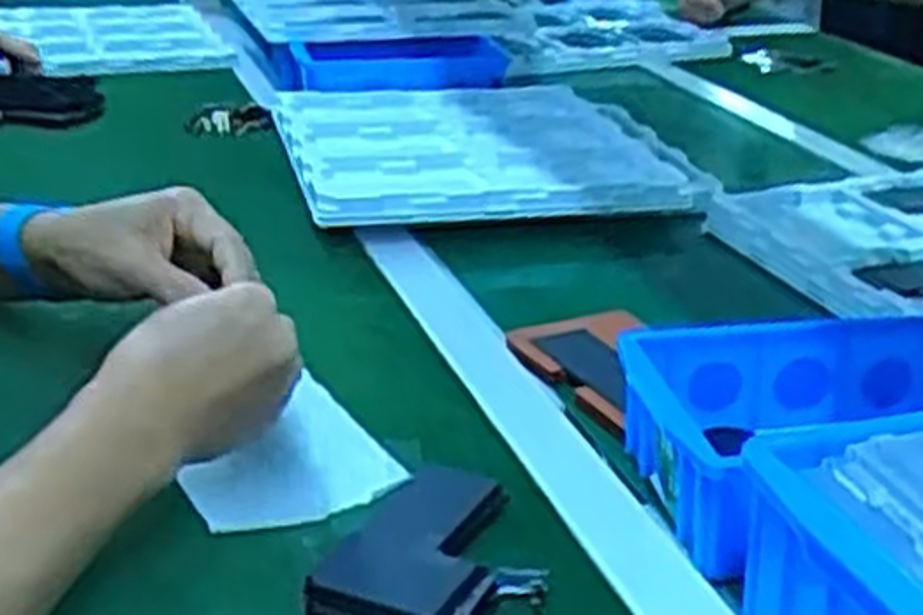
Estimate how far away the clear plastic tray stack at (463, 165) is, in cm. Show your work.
Opposite edges: (298, 185), (698, 170)
Actual size: about 33.1 cm
Size in the image = sqrt((698 - 298)^2 + (185 - 170)^2) = 400 px
Focal length: about 1270 px
Depth = focal length * actual size / size in the image = 1270 * 33.1 / 400 = 105.1 cm
